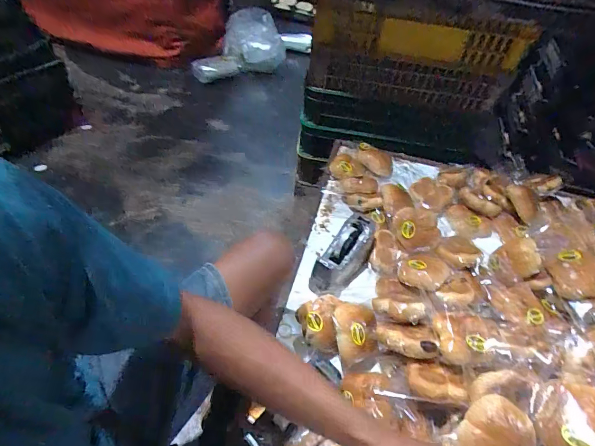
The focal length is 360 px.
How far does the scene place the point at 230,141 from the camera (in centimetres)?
162.3

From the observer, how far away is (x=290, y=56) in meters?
2.160

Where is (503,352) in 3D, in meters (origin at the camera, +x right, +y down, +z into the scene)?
(0.342, 0.215, 0.597)

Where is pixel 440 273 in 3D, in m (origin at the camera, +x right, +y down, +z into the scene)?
(0.326, 0.115, 0.819)

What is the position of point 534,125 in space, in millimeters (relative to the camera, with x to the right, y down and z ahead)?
(942, -385, 1428)

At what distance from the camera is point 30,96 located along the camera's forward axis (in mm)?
1333

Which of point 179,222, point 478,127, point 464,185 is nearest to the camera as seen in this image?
point 464,185

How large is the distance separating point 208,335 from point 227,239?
84.9 centimetres

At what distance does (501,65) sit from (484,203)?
15.41 inches

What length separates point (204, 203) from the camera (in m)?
1.308

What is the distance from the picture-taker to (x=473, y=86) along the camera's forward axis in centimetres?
106.9

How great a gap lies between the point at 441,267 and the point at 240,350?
588 mm

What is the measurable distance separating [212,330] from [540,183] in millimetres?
1022

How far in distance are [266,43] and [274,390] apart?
1837 millimetres

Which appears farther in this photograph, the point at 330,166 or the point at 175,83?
the point at 175,83

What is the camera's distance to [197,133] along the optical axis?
5.310 feet

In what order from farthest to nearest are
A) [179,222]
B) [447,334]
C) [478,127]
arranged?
[478,127] → [179,222] → [447,334]

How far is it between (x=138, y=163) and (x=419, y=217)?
1.081 metres

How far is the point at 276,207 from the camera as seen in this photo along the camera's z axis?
4.263 ft

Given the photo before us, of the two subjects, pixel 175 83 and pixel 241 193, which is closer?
pixel 241 193

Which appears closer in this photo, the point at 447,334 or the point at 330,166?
the point at 447,334

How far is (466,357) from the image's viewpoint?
62.3 cm

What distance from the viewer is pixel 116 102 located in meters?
1.645
